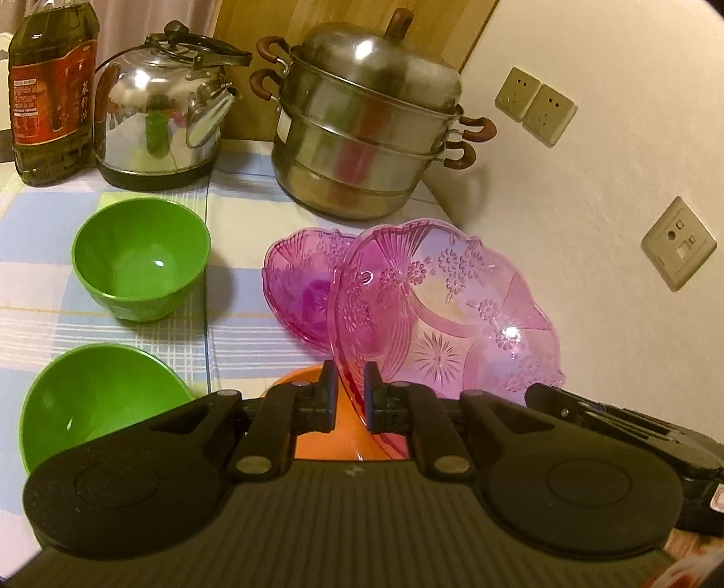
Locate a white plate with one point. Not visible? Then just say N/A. N/A
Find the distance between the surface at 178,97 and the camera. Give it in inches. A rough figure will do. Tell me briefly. Looks like 15 in.
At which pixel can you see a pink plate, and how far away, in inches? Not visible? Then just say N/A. 446,308, 9 in
